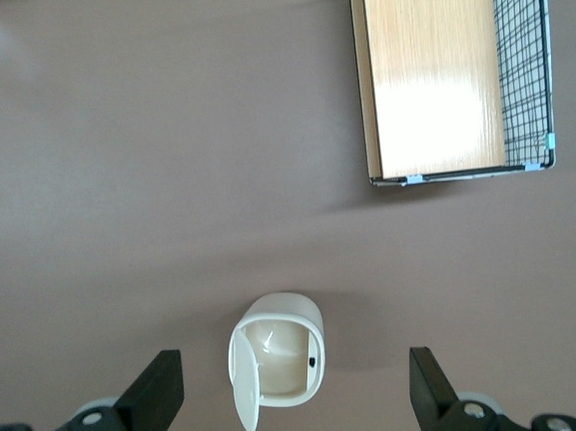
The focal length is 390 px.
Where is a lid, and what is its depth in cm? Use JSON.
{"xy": [247, 379], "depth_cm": 52.6}
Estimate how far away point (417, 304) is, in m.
0.660
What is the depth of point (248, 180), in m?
0.644
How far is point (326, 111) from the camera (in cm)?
63.5
